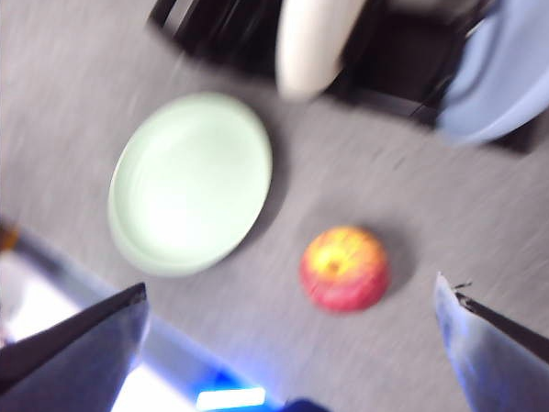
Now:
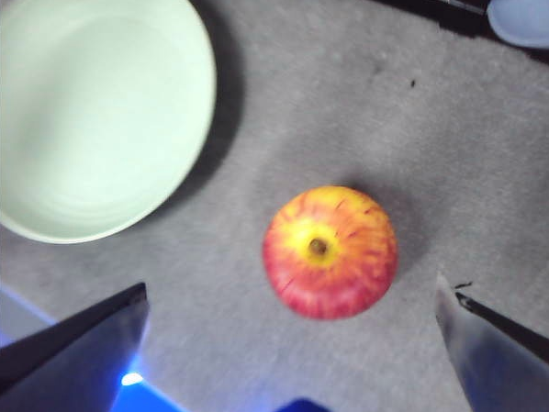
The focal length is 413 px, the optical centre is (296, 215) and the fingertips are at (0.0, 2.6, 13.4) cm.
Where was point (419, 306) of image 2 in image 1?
[411, 310]
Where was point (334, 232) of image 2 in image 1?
[344, 253]
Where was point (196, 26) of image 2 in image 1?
[259, 131]
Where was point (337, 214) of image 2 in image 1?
[346, 241]
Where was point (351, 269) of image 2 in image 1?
[355, 275]
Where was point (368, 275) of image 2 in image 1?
[366, 278]
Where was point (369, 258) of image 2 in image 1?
[366, 267]
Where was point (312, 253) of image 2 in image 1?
[331, 267]
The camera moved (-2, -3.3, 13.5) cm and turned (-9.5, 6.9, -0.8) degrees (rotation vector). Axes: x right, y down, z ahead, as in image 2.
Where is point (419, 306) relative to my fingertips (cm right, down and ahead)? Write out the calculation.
Match in image 1: (411, 310)
Lens distortion: small
With the camera's turn undone = (411, 310) rotated by (9.5, -6.9, 0.8) degrees = (356, 240)
Shift in y = 240 - 306 = -66 px
Pixels from centre = 240 - 215 = 25 px
Depth = (focal length × move down - pixels from centre × move ahead) / shift = (413 × (-3.3) - 25 × 13.5) / (-66) = (-1362.9 - 337.5) / (-66) = -1700.4 / (-66) = 25.8 cm
Right of the camera = (x - centre x) × depth / focal length = (419 - 296) × 25.8 / 413 = 7.7 cm
Down from the camera = (y - centre y) × depth / focal length = (306 - 215) × 25.8 / 413 = 5.7 cm
From the fingertips = (right, down, depth) - fingertips = (7.7, 5.7, 25.8) - (0.0, 2.6, 13.4) = (7.7, 3.1, 12.4) cm
Between the fingers? no
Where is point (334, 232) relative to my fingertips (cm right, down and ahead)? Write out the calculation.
Match in image 1: (344, 253)
Lens distortion: small
With the camera's turn undone = (344, 253) rotated by (9.5, -6.9, 0.8) degrees = (294, 185)
Shift in y = 185 - 232 = -47 px
Pixels from centre = 185 - 215 = -30 px
Depth = (focal length × move down - pixels from centre × move ahead) / shift = (413 × (-3.3) - (-30) × 13.5) / (-47) = (-1362.9 - (-405)) / (-47) = -957.9 / (-47) = 20.4 cm
Right of the camera = (x - centre x) × depth / focal length = (334 - 296) × 20.4 / 413 = 1.9 cm
Down from the camera = (y - centre y) × depth / focal length = (232 - 215) × 20.4 / 413 = 0.8 cm
From the fingertips = (right, down, depth) - fingertips = (1.9, 0.8, 20.4) - (0.0, 2.6, 13.4) = (1.9, -1.8, 7.0) cm
Between the fingers? no
